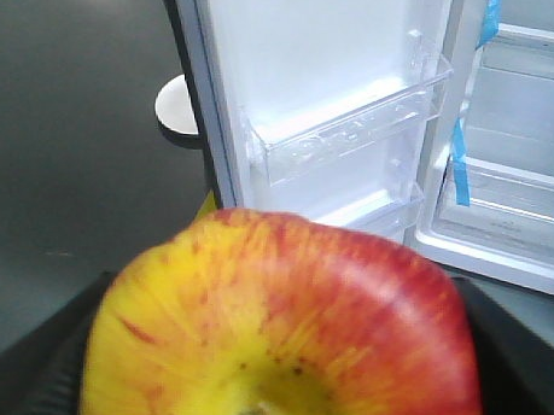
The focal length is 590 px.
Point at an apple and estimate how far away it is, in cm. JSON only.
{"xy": [267, 345], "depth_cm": 8.8}
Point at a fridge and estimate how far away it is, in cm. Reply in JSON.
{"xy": [430, 74], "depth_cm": 80.9}
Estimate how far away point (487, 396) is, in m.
0.09
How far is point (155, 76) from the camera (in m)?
1.96
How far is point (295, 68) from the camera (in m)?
0.75
